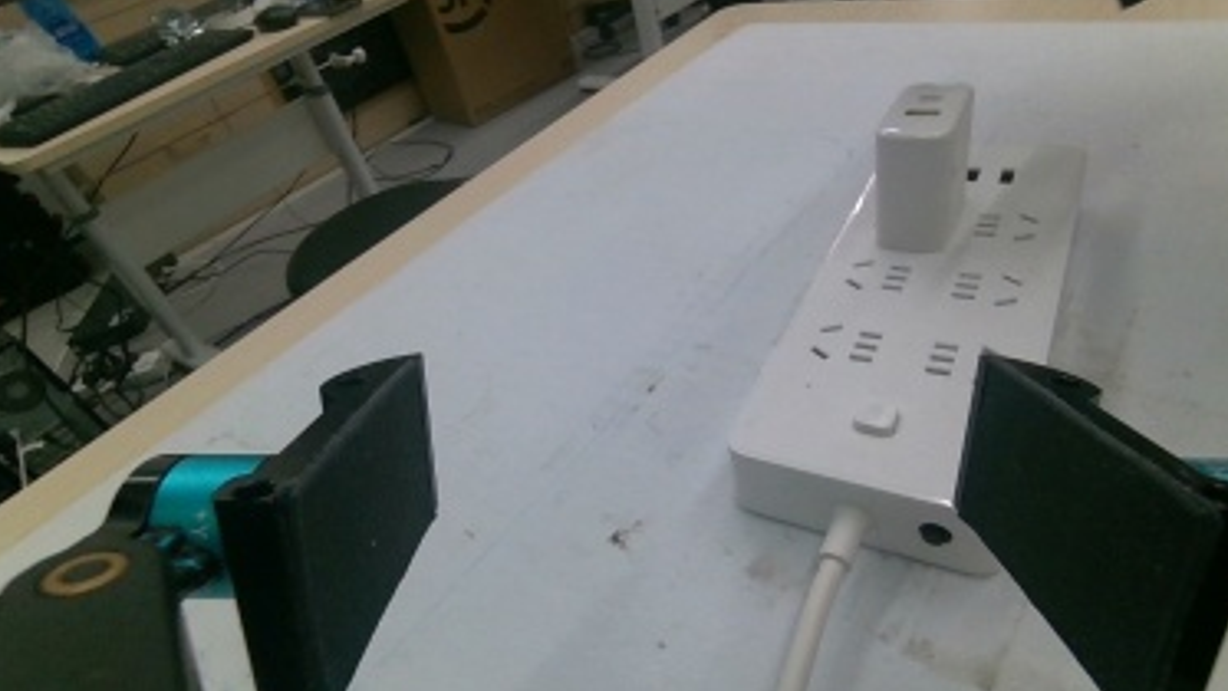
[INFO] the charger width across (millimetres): 36
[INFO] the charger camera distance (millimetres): 269
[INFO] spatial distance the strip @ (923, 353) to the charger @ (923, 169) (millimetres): 76
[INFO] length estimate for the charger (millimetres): 67
